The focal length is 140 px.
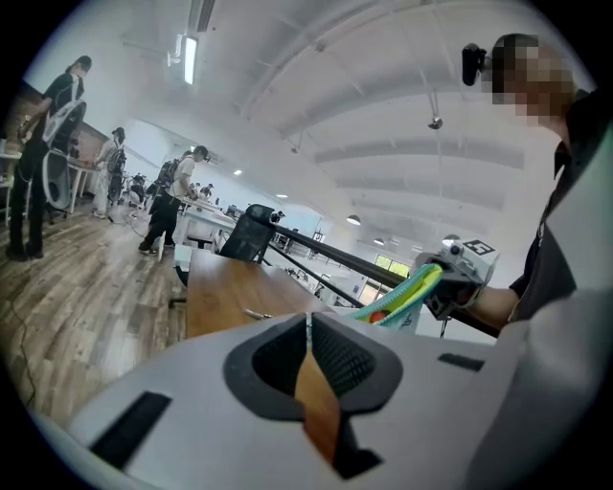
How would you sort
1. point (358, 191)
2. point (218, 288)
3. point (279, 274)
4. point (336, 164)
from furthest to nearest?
point (358, 191) > point (336, 164) > point (279, 274) > point (218, 288)

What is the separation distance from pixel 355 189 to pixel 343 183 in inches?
20.32

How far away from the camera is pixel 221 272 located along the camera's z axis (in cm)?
56.8

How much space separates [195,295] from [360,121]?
3593mm

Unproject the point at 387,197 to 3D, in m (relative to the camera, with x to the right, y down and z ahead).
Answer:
(2.750, -1.485, 4.386)

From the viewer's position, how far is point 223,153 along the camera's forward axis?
304.7 cm

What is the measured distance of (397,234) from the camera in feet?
16.624

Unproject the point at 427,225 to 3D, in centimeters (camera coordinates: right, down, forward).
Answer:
(426.4, -56.5, 416.2)

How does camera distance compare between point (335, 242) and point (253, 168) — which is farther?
point (335, 242)

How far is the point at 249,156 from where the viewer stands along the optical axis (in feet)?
11.259

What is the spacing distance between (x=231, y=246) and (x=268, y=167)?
3.392m

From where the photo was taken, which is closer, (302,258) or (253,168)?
(253,168)

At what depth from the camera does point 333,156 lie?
3.868 m

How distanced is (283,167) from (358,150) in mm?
2209

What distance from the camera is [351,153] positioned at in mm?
3429

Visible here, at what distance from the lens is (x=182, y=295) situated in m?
1.134

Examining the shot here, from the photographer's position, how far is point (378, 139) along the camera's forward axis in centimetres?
263.9

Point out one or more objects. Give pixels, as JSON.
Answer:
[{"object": "thin tan strip", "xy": [311, 383]}]
